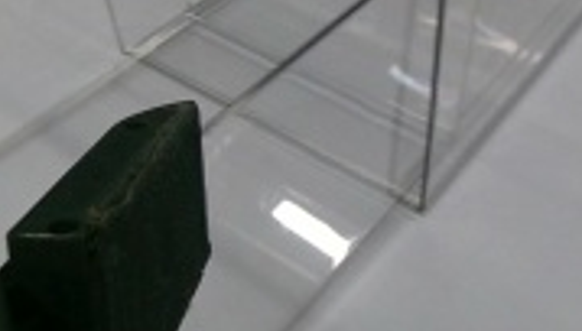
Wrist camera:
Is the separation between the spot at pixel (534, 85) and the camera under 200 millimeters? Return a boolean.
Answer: false
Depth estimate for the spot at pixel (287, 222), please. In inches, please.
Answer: It's about 9.2 inches away.
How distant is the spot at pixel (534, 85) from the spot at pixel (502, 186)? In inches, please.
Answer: It's about 2.4 inches.
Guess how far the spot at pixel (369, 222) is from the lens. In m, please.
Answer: Somewhere near 0.239 meters.
